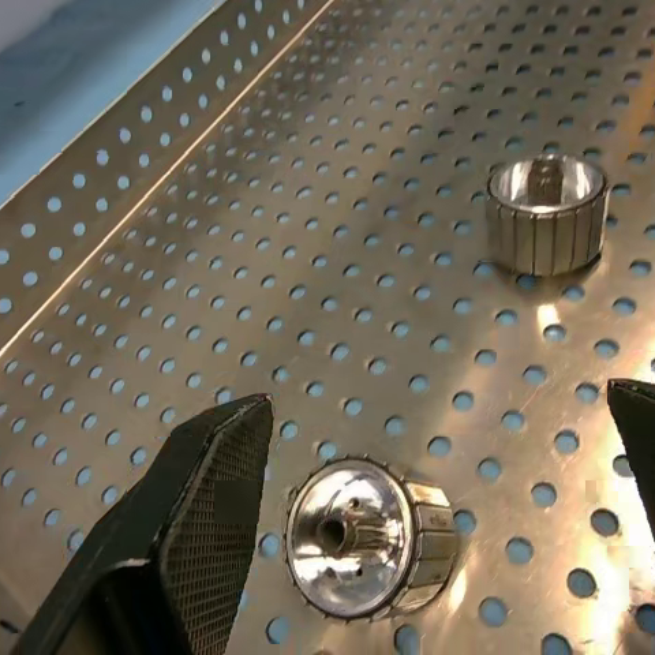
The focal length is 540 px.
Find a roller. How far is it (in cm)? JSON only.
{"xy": [369, 539], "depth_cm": 12.3}
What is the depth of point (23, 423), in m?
0.211
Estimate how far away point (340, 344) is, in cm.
19.2
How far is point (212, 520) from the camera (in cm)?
7.3
